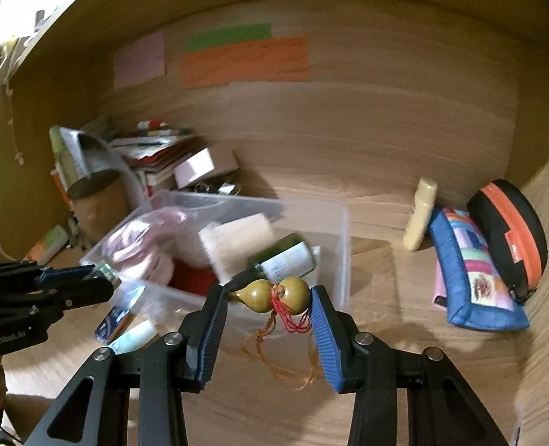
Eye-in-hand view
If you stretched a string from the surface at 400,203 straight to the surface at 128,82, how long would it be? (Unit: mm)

About 532 mm

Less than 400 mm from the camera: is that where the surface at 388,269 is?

Yes

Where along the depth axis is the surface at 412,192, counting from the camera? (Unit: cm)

About 31.6 cm

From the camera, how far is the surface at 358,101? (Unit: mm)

About 279 mm

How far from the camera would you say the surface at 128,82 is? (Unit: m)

About 0.352 m

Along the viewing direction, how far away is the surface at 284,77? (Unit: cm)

About 29.1 cm

